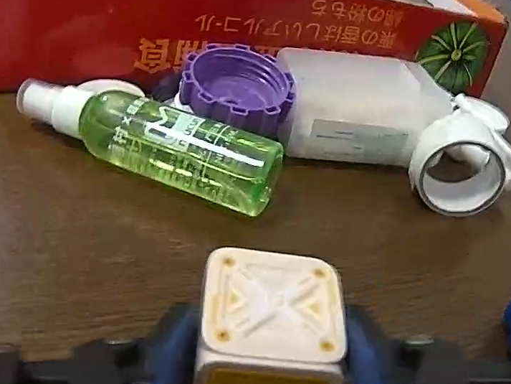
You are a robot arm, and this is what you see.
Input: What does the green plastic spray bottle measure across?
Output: Approximately 30 mm.
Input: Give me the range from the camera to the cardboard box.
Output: It's 250 mm away.
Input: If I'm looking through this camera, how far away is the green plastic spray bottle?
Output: Estimated at 209 mm.
